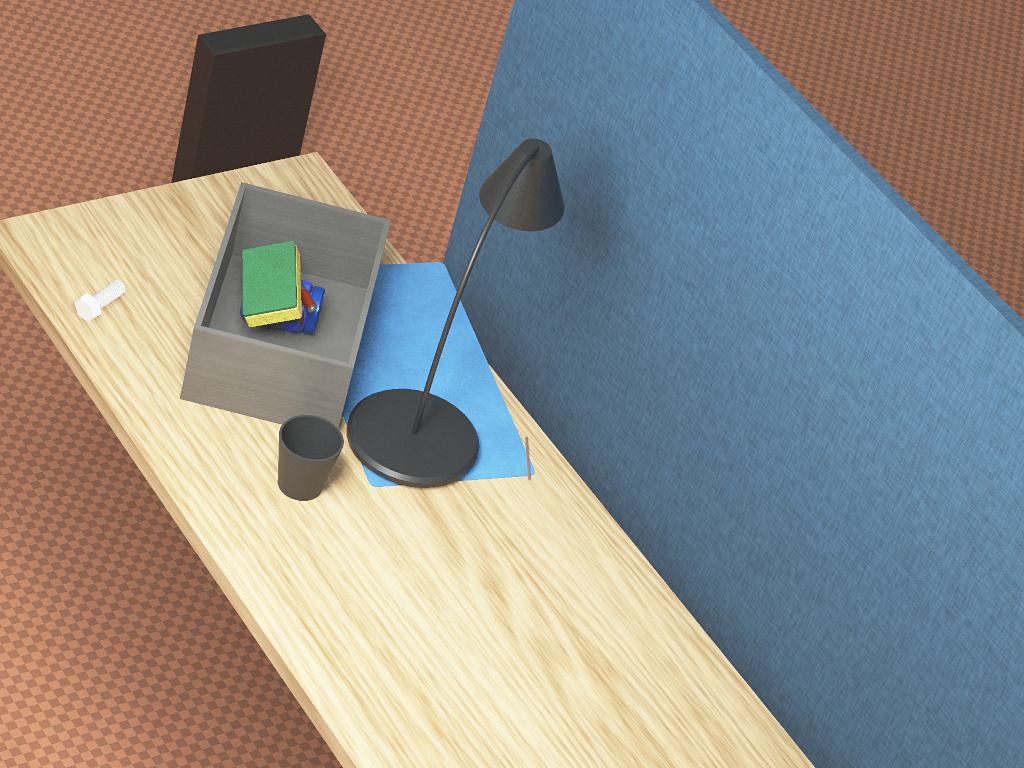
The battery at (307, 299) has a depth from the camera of 3.5 m.
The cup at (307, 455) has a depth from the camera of 3.4 m.
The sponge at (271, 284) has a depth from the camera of 3.5 m.
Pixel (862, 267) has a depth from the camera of 3.4 m.
